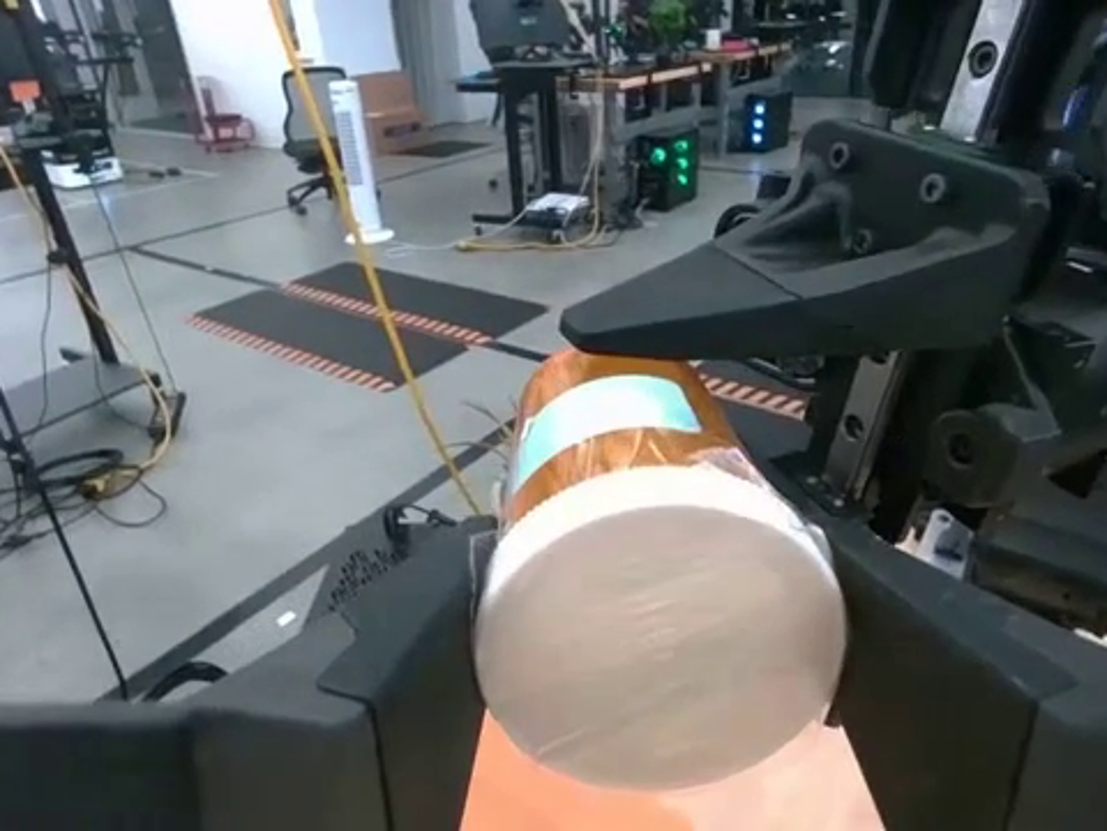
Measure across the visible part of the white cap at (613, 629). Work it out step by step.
Actual size ≈ 4.4 cm
Edges: (476, 629), (845, 629)
Apparent size = 845 - 476 = 369 px
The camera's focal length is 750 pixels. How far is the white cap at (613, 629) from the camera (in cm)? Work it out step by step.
Distance from the camera = focal length × actual size / apparent size = 750 × 4.4 / 369 = 8.9 cm
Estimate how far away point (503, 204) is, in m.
4.989
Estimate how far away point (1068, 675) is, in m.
0.061
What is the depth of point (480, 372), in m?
2.937
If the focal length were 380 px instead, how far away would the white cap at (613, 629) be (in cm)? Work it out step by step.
Distance from the camera = focal length × actual size / apparent size = 380 × 4.4 / 369 = 4.5 cm
